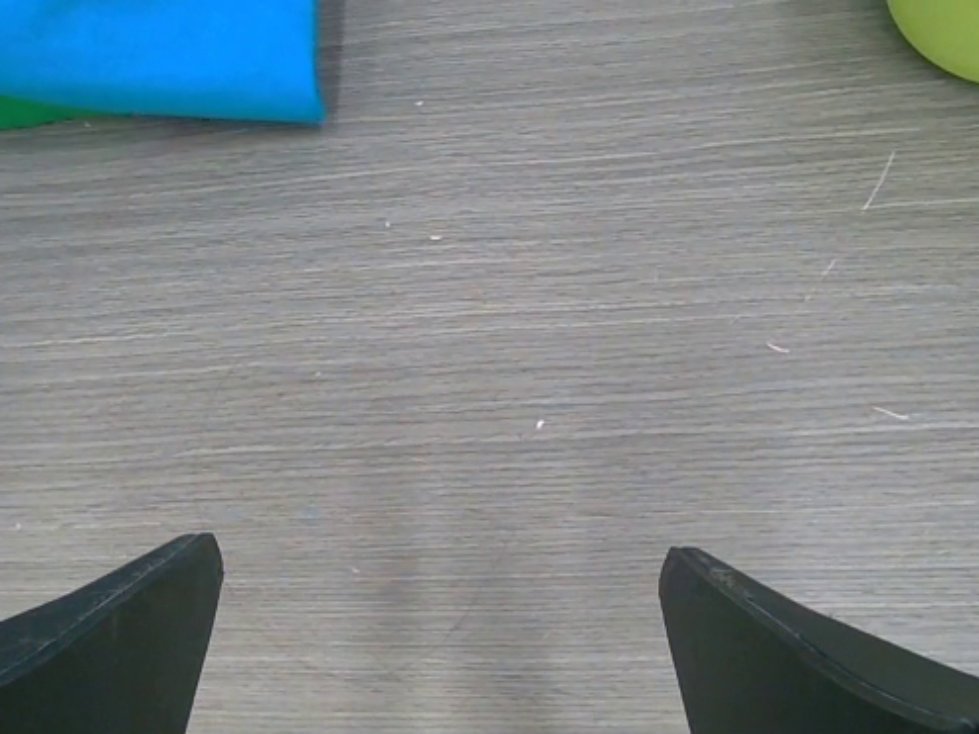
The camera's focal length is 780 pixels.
Horizontal alignment with the soft bright blue cotton t-shirt at column 151, row 58 requires moving which way, left or right? -> left
In the approach direction, what's the distance between the fingertips and the soft bright blue cotton t-shirt at column 151, row 58? A rough figure will do. -> 0.25 m
